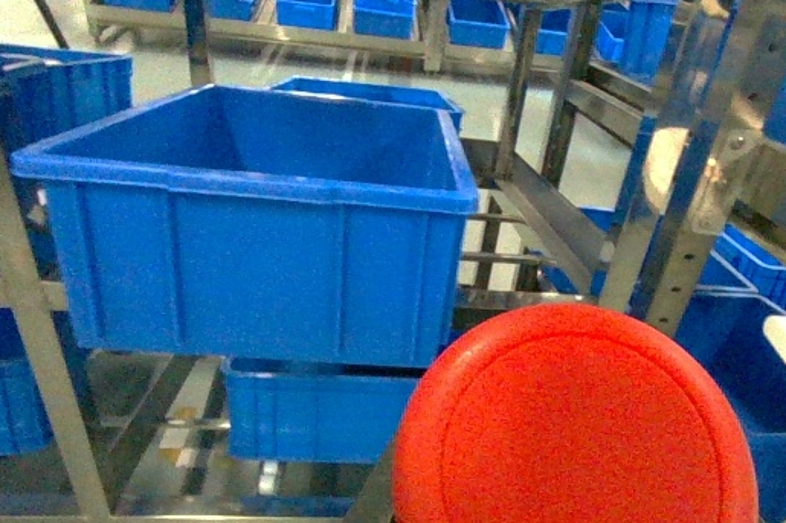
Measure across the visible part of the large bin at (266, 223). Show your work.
Actual span ≈ 32.5 cm
Endpoints: (49, 210), (461, 236)
Apparent span = √((461 − 49)² + (236 − 210)²) = 413 px
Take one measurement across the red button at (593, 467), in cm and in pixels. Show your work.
Actual span ≈ 3.9 cm
Endpoints: (393, 467), (753, 467)
Apparent span = 753 − 393 = 360 px
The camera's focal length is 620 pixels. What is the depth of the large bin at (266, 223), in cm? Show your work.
Depth = focal length × actual span / apparent span = 620 × 32.5 / 413 = 48.8 cm
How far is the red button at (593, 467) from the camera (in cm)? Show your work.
Depth = focal length × actual span / apparent span = 620 × 3.9 / 360 = 6.7 cm
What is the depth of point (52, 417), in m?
0.756
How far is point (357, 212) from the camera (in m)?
0.490
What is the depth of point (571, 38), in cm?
119.0
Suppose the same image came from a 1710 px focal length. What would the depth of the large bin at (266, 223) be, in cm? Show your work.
Depth = focal length × actual span / apparent span = 1710 × 32.5 / 413 = 134.6 cm
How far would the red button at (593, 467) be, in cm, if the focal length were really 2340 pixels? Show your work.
Depth = focal length × actual span / apparent span = 2340 × 3.9 / 360 = 25.4 cm
